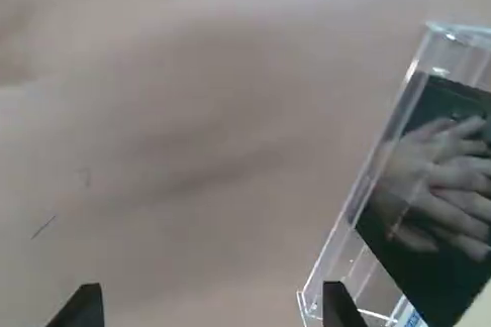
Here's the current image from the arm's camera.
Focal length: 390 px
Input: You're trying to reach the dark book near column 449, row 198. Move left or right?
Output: Easy: right.
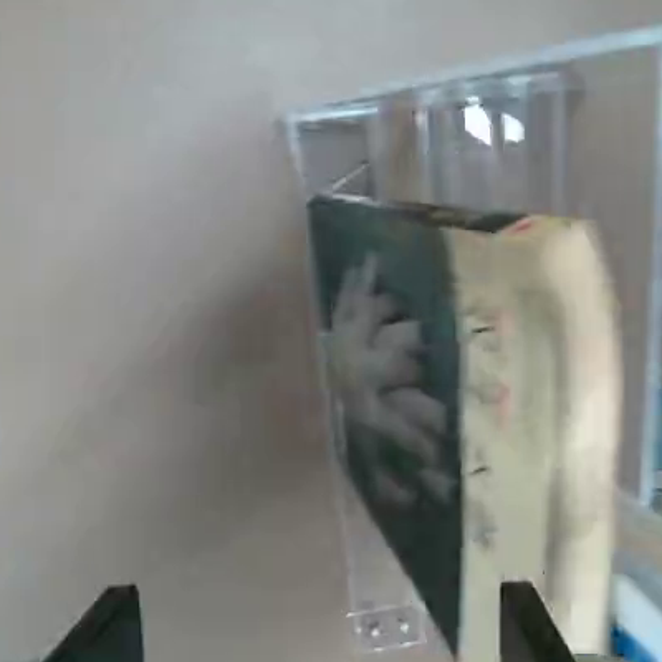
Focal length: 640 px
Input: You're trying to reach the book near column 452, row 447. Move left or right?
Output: Easy: right.
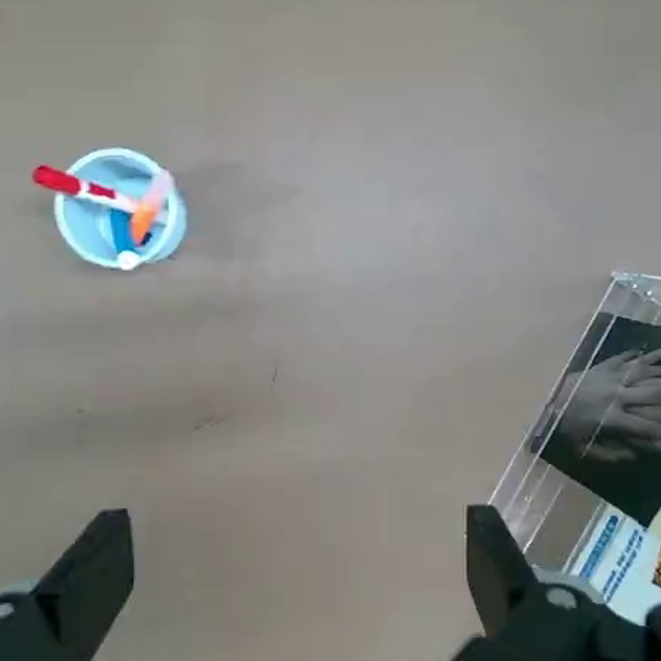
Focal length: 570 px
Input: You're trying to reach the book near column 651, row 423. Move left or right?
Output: Easy: right.
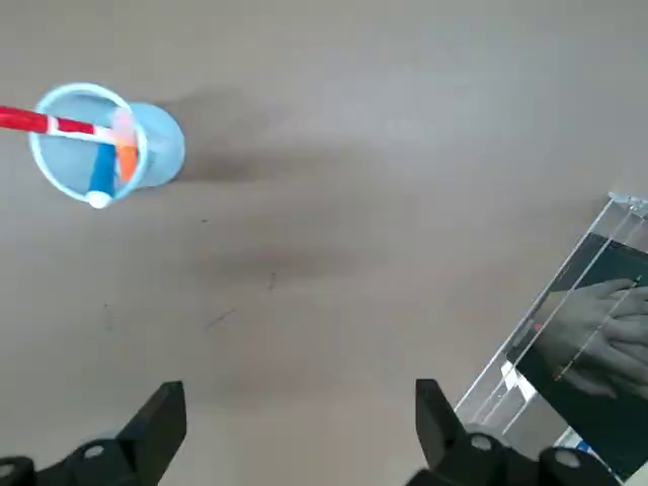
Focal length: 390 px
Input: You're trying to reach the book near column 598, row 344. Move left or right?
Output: Easy: right.
